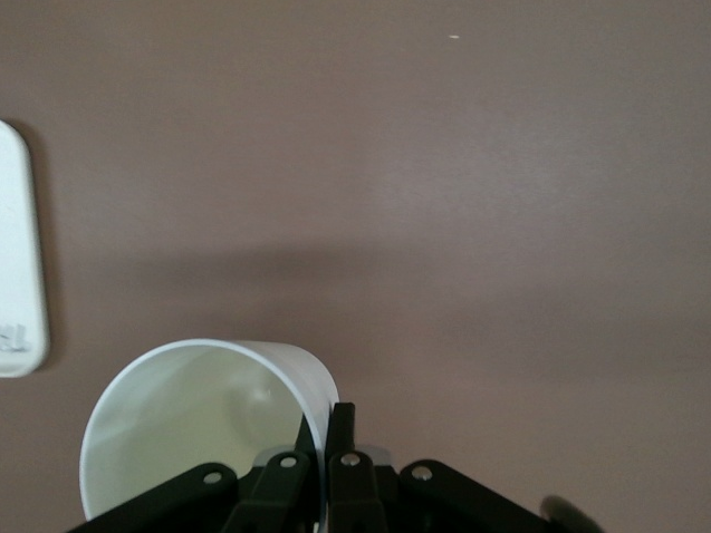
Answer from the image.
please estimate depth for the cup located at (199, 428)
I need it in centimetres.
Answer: Estimated at 17.8 cm.
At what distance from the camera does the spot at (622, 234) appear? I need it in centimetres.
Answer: 32.4 cm.
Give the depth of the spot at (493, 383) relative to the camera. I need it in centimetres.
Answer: The depth is 34.4 cm.
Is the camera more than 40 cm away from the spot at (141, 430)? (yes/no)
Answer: no
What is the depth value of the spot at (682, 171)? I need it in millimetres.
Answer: 315 mm or so.
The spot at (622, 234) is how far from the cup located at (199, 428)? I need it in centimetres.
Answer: 31.8 cm
